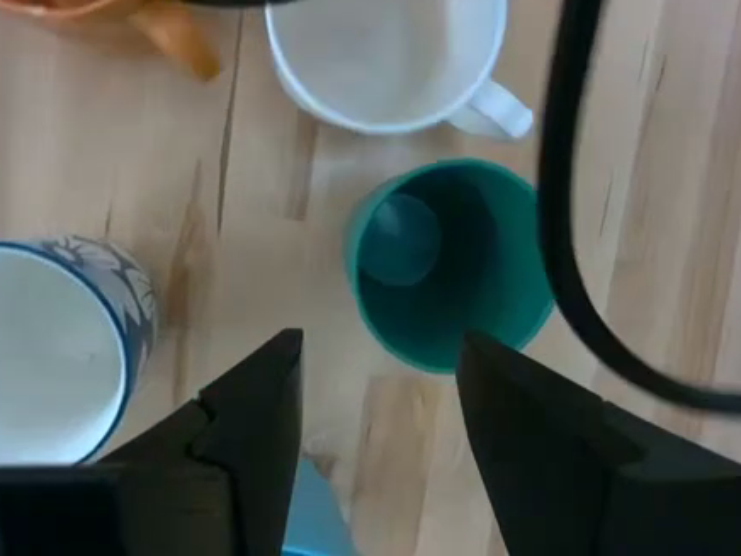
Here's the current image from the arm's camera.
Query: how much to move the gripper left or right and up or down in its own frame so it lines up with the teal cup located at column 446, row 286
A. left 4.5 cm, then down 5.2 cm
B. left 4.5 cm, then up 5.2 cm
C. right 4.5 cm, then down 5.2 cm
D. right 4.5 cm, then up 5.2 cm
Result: C.
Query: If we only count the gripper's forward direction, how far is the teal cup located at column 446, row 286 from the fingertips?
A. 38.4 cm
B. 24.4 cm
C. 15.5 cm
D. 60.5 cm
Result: C.
